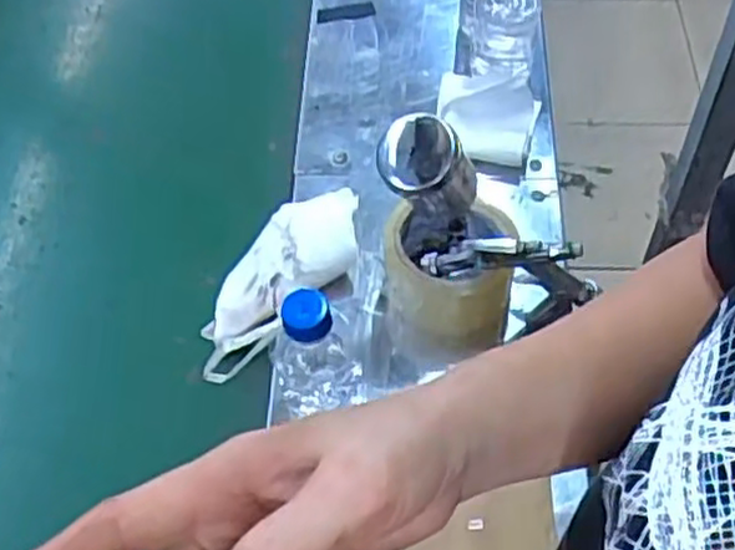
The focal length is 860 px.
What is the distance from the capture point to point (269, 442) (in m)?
0.296

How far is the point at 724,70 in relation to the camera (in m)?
0.553

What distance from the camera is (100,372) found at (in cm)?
71.5

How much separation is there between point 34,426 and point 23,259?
0.166 metres

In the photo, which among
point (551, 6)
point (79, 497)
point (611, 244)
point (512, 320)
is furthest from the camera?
point (551, 6)

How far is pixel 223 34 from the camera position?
3.226ft

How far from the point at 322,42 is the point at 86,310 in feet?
1.167

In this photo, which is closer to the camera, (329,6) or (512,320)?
(512,320)

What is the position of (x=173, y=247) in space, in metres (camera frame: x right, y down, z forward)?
(-0.177, -0.026, 0.816)

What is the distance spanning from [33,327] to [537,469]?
520 mm

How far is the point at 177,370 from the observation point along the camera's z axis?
0.698 meters

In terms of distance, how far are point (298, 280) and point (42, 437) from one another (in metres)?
0.226

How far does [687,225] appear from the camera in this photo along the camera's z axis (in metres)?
0.693

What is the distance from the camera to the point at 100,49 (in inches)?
37.83

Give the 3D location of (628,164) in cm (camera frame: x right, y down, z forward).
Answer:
(53.1, -22.5, 170.8)

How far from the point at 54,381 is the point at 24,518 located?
0.112 metres

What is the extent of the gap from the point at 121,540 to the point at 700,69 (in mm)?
1944

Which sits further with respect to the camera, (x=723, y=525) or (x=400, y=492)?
(x=400, y=492)

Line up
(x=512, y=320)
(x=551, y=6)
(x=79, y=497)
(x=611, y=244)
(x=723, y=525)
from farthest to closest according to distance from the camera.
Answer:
(x=551, y=6) → (x=611, y=244) → (x=512, y=320) → (x=79, y=497) → (x=723, y=525)

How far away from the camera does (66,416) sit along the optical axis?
27.27 inches

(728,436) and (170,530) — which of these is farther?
(170,530)

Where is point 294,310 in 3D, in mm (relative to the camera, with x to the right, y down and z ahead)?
(-45, 22, 544)

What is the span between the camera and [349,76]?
855 mm
